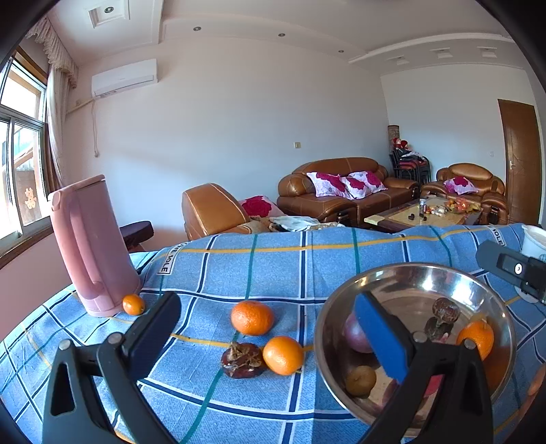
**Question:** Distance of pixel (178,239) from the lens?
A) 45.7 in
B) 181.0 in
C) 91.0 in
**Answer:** C

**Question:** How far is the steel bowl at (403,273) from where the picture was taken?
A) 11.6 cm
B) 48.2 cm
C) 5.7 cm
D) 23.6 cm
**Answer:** D

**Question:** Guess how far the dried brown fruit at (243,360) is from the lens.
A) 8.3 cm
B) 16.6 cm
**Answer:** B

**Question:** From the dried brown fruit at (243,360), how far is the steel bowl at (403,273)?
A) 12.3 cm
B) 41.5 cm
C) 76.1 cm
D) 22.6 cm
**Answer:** D

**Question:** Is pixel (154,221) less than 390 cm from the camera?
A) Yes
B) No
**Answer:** A

